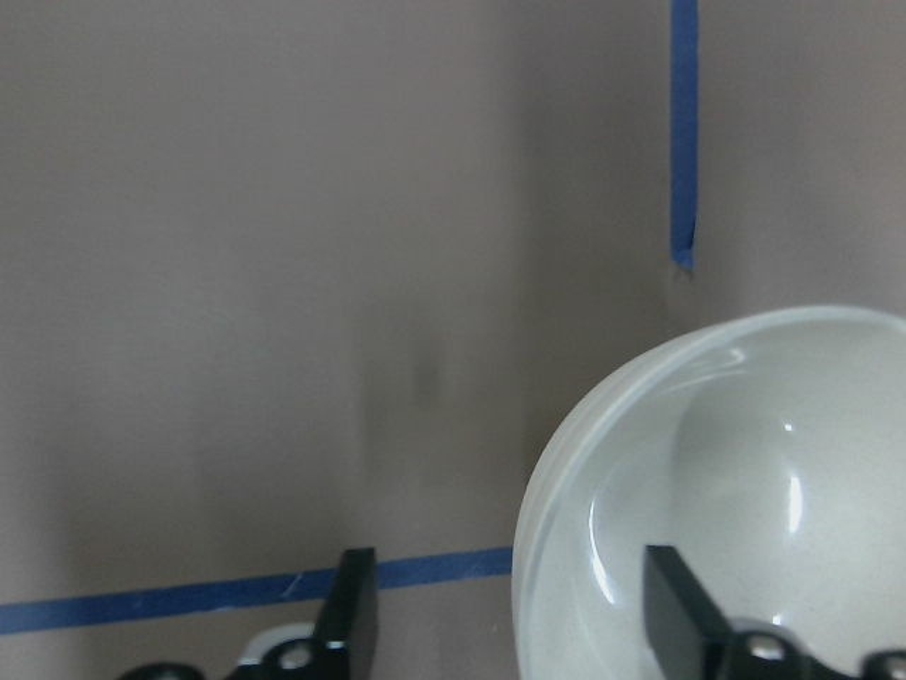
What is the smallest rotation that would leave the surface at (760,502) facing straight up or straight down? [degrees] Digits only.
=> 21
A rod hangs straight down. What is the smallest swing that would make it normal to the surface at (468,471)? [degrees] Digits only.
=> 0
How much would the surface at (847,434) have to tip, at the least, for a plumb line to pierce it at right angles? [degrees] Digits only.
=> 56
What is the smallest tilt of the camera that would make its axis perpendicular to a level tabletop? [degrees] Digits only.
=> 11
